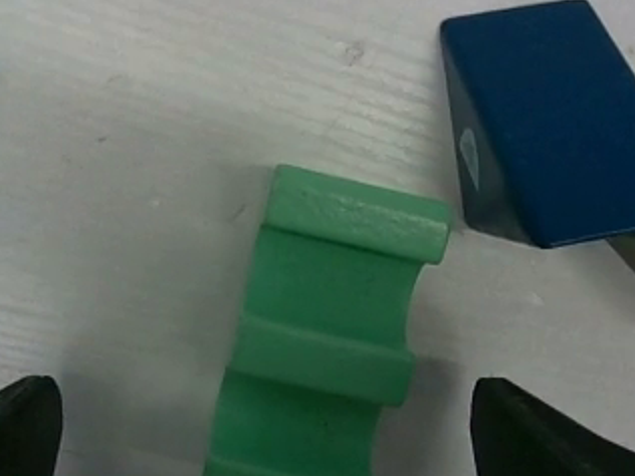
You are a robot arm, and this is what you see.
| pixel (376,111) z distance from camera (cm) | 15.5 |
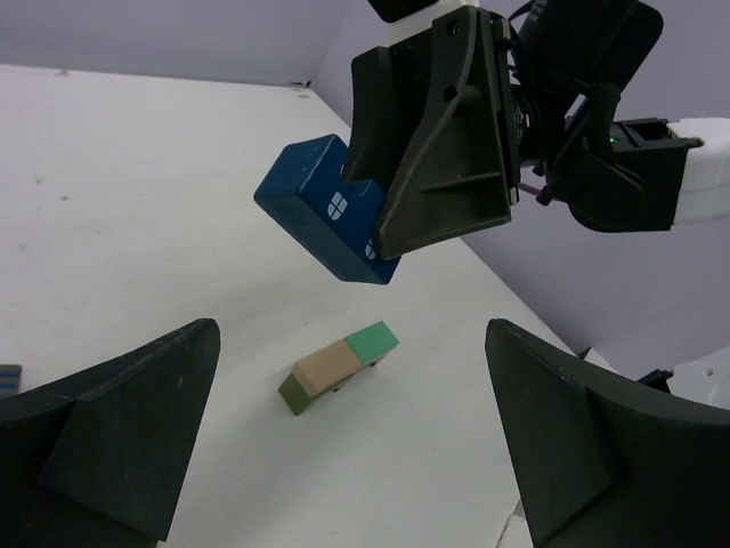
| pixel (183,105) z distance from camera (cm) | 61.3 |
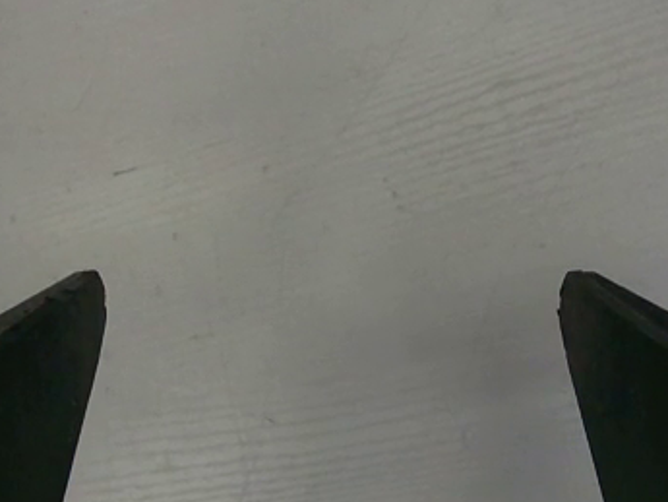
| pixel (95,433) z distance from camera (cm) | 26.9 |
